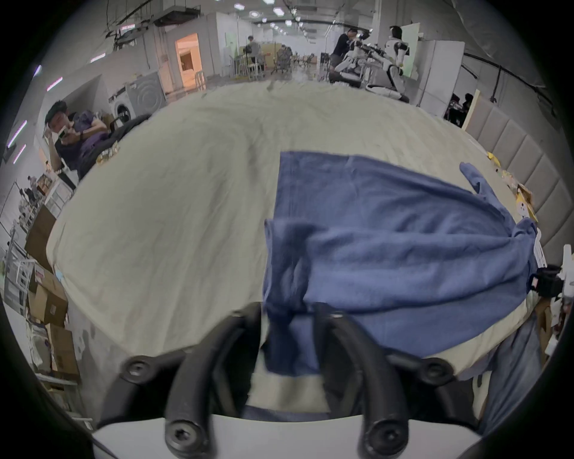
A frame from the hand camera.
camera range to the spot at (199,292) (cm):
13.9
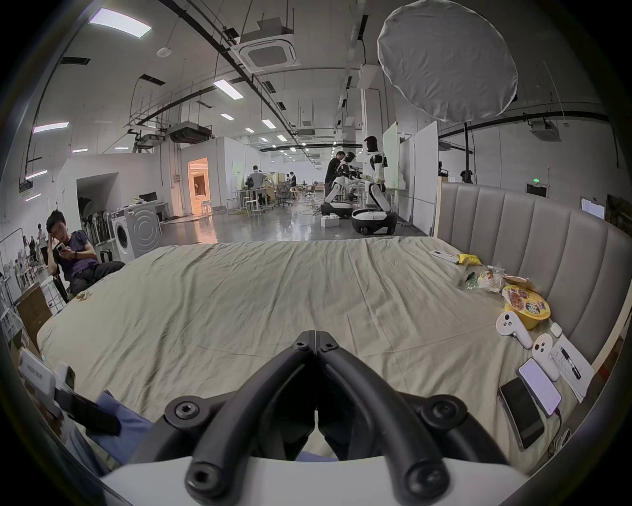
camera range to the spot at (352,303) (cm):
48.9
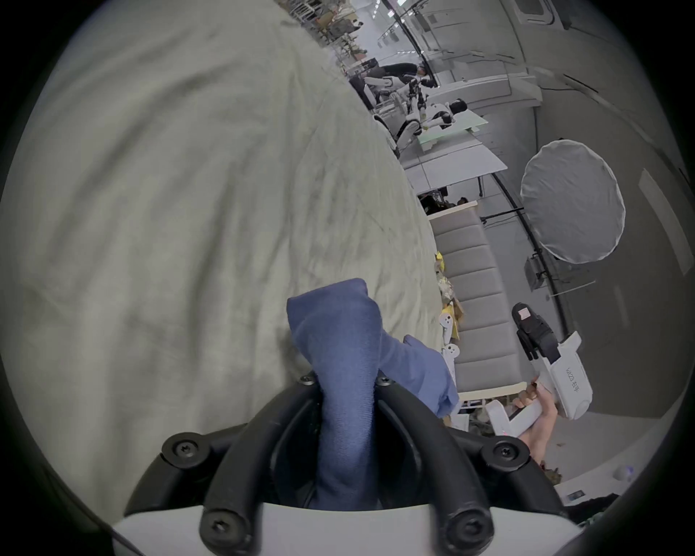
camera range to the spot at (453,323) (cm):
81.1
